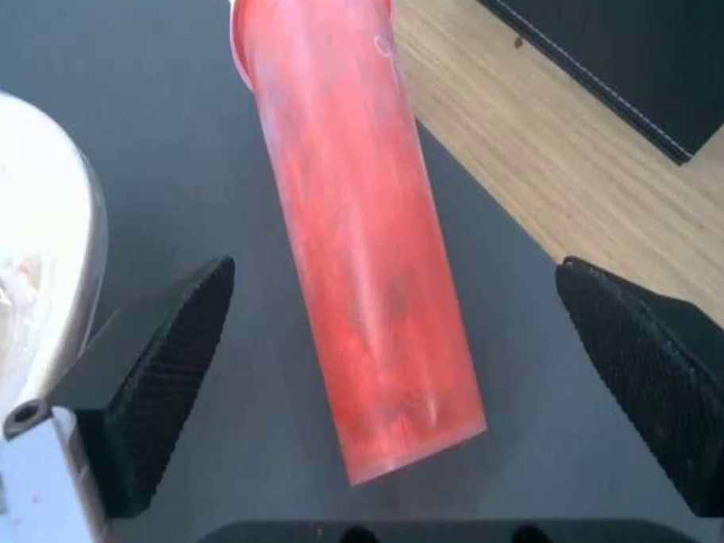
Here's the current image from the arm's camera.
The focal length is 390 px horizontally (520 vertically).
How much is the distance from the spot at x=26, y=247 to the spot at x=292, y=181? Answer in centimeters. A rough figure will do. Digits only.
9
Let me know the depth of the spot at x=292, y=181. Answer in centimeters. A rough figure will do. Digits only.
16
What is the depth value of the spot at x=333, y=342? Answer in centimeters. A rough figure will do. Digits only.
14
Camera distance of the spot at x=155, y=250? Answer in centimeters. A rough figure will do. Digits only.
20
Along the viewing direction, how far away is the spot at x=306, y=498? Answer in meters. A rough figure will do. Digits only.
0.17
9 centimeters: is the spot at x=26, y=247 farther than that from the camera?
Yes
